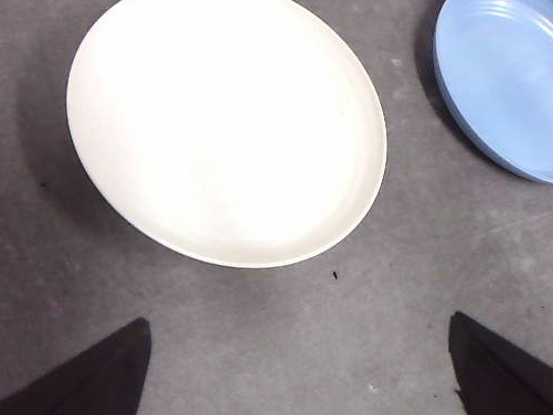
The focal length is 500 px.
To get to the white plate at (225, 120), must the blue plate at (531, 78) move right or left in the picture? Answer: left
what vertical direction in the picture gets the gripper closer to the blue plate at (531, 78), down or up? Answer: up
